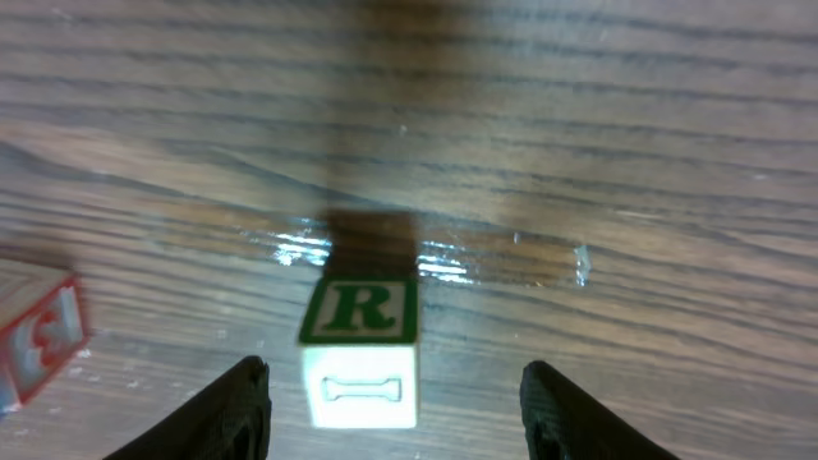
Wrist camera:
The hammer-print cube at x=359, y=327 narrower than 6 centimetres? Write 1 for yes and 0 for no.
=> 1
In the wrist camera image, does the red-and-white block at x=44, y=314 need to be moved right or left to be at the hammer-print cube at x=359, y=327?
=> right
